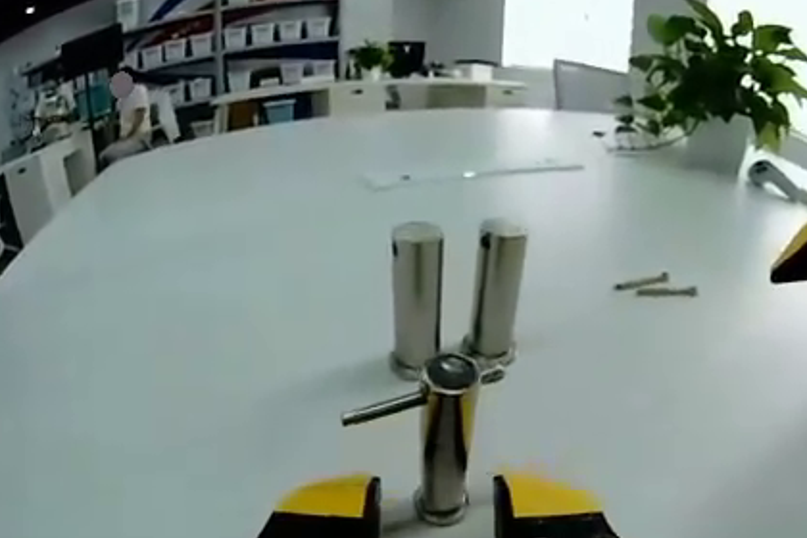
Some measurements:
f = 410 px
1. The short silver cylindrical metal pin seen at <415, 241> — how wide is it in reality? [inches]
0.7 inches
